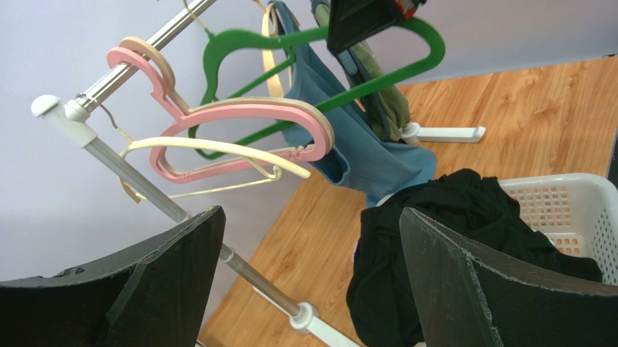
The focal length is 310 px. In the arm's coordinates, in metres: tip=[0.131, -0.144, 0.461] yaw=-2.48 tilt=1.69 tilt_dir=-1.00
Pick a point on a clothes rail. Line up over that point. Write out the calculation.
Clothes rail: pixel (67, 116)
Spot straight below the gripper: below the picture
Error right in the picture ~ -0.272 m
Error up in the picture ~ 0.209 m
Picture right, in the arm's axes = (cos(yaw), sin(yaw)) = (cos(-2.48), sin(-2.48)) = (-0.789, -0.614)
Picture up, in the arm's axes = (-sin(yaw), cos(yaw)) = (0.614, -0.789)
Move = error right * picture right + error up * picture up = -0.272 * (-0.789, -0.614) + 0.209 * (0.614, -0.789) = (0.343, 0.002) m
Goal = tip + move = (0.131, -0.144) + (0.343, 0.002) = (0.474, -0.142) m
Distance to move = sqrt(0.343**2 + 0.002**2) = 0.343 m
Lined up already (within 0.02 m)? 0.343 >= 0.02, so no
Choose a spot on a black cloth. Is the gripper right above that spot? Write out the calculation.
Black cloth: pixel (462, 199)
Spot straight below the gripper: below the picture
Error right in the picture ~ 0.061 m
Error up in the picture ~ 0.229 m
Picture right, in the arm's axes = (cos(yaw), sin(yaw)) = (cos(-2.48), sin(-2.48)) = (-0.789, -0.614)
Picture up, in the arm's axes = (-sin(yaw), cos(yaw)) = (0.614, -0.789)
Move = error right * picture right + error up * picture up = 0.061 * (-0.789, -0.614) + 0.229 * (0.614, -0.789) = (0.092, -0.218) m
Goal = tip + move = (0.131, -0.144) + (0.092, -0.218) = (0.223, -0.362) m
Distance to move = sqrt(0.092**2 + (-0.218)**2) = 0.237 m
Lined up (within 0.02 m)? 0.237 >= 0.02, so no
